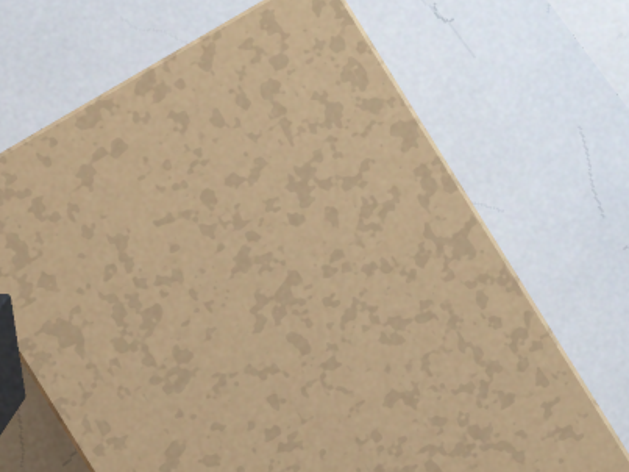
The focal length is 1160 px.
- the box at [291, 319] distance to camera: 19 centimeters.
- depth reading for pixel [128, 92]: 19 centimeters.
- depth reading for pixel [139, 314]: 19 centimeters.
